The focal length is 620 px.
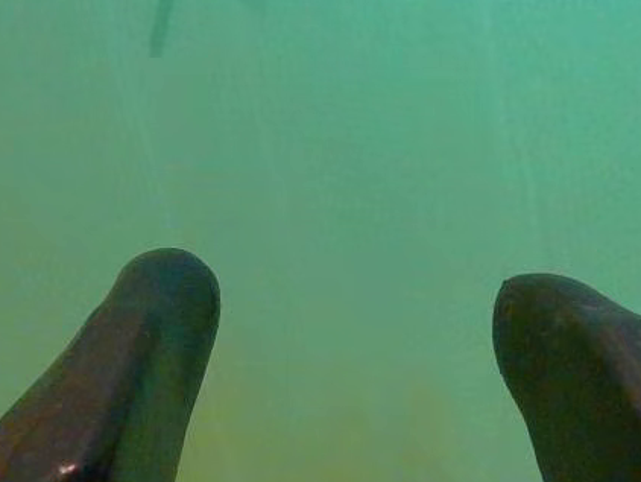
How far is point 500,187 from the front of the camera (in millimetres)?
206

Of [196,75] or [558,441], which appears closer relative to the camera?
[558,441]

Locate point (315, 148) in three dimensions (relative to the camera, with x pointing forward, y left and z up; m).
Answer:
(0.208, 0.002, 0.031)

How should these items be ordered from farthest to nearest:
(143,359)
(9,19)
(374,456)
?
(374,456) > (9,19) > (143,359)

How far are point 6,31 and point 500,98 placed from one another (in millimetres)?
166

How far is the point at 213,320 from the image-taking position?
0.100 m

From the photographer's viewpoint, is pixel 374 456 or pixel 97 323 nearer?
pixel 97 323

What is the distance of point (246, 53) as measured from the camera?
0.200 meters

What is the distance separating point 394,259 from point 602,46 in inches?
3.70

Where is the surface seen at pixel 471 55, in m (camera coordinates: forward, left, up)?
(0.193, -0.047, 0.058)

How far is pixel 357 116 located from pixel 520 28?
57 millimetres

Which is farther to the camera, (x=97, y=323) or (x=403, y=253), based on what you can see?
(x=403, y=253)

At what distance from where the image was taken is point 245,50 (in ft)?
0.655

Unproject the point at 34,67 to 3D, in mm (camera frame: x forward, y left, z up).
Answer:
(208, 98, 59)

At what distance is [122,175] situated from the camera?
21.8 cm

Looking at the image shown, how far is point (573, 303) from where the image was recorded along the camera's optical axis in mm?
83

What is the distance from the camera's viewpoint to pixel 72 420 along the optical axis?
0.061 m

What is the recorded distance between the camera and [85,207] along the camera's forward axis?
22.4 centimetres

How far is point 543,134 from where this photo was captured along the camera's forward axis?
0.650ft

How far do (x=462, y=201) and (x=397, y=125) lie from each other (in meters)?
0.034

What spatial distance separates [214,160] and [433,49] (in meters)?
0.081

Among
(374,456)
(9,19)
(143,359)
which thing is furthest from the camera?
(374,456)

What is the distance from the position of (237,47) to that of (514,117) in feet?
0.302
